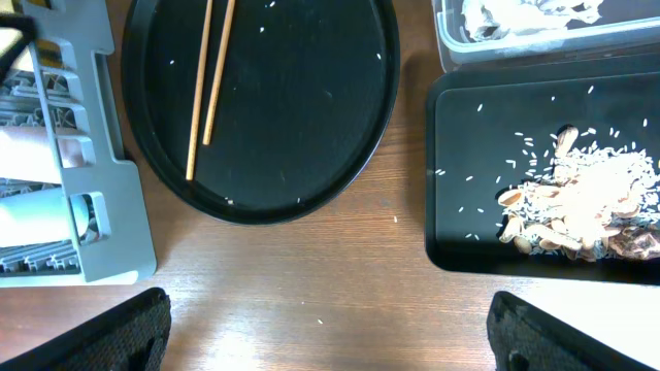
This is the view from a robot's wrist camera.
> What's the end-effector-frame vertical offset between the gripper's line and the black tray at (310, 76) in millimetres? A rough figure will do. Tell me briefly.
The black tray at (310, 76) is 25 millimetres up.
> Give me the side offset to the black tray at (310, 76), measured from the fingertips. (in millimetres) A rough figure will do. Tell me briefly.
Looks like 21 millimetres to the left.
> What forward distance along the gripper's axis separates the fingertips from the black tray at (310, 76) in millimetres? A rough figure will do. Tell me briefly.
327 millimetres or so.
